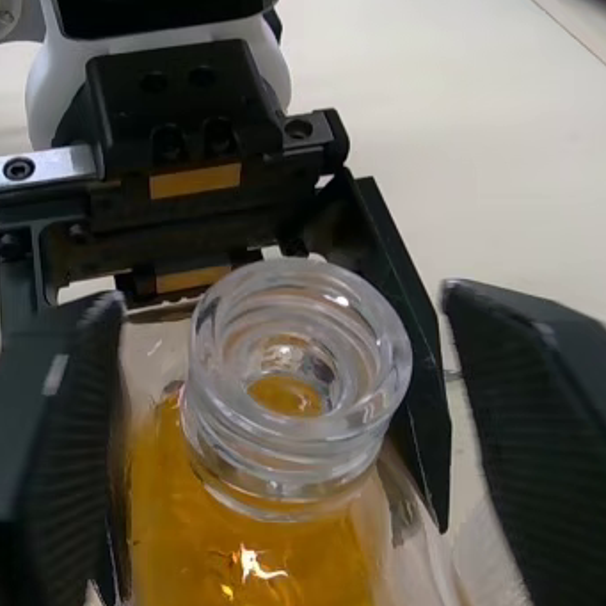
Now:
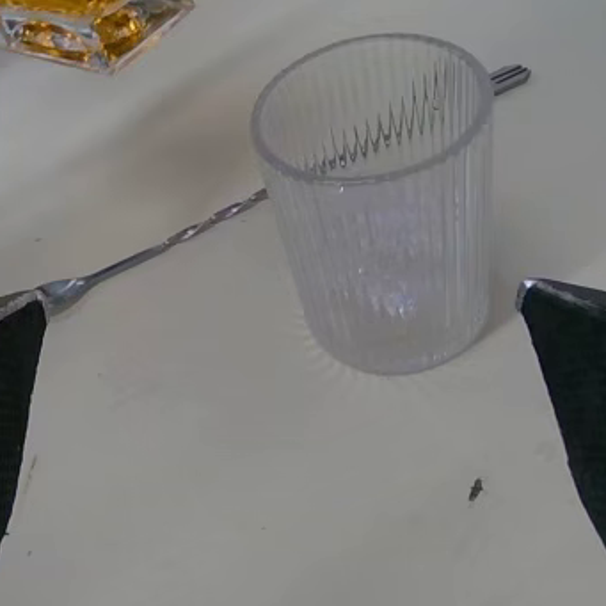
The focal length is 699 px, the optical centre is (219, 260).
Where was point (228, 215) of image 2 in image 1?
hidden
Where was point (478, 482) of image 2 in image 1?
out of view
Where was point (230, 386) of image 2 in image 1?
out of view
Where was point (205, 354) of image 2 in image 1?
hidden
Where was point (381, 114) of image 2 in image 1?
out of view
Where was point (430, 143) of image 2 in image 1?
out of view
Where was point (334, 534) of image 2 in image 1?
out of view
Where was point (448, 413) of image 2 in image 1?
out of view
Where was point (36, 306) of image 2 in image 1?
on the gripper
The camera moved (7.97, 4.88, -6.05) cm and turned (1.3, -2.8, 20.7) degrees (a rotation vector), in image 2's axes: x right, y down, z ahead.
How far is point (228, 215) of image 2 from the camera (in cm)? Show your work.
Match in image 1: hidden, so can't triangulate
Depth by eye ≈ 31.2 cm
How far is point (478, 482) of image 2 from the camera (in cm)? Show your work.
Match in image 1: out of view, so can't triangulate
Depth by eye ≈ 20.9 cm
